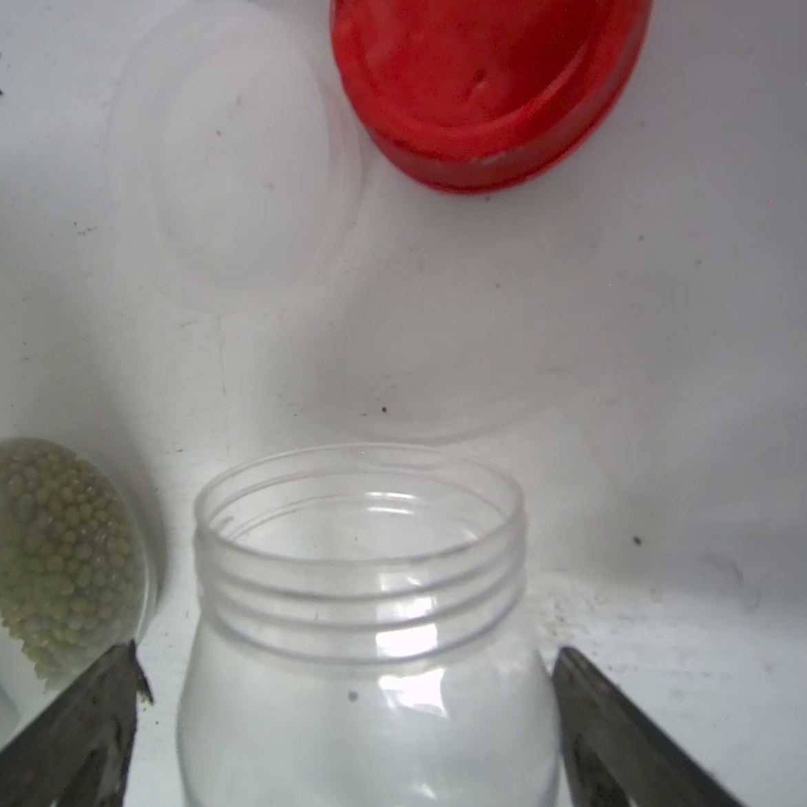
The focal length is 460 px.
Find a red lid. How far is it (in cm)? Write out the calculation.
Location: (480, 84)
Endpoints: (348, 95), (617, 95)
Apparent size = 617 - 348 = 269 px
Actual size ~ 5.3 cm
Depth = focal length * actual size / apparent size = 460 * 5.3 / 269 = 9.1 cm
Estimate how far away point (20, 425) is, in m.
0.175
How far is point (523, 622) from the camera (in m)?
0.119
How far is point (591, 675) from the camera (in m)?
0.081
